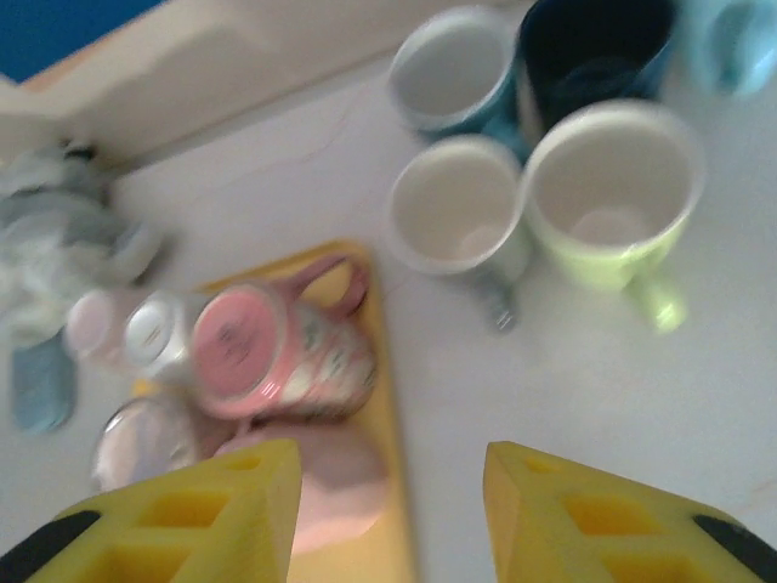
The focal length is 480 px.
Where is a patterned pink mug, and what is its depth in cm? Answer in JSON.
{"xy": [273, 352], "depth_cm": 27.5}
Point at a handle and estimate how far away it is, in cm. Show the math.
Position in the image: (662, 304)
Edges: (637, 274), (679, 324)
Size in pixels = √((679 − 637)² + (324 − 274)²) = 65 px
True size ≈ 3.2 cm
Distance = focal length × true size / size in pixels = 480 × 3.2 / 65 = 23.6 cm
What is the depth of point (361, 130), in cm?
45.0
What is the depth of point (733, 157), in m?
0.311
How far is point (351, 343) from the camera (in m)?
0.339
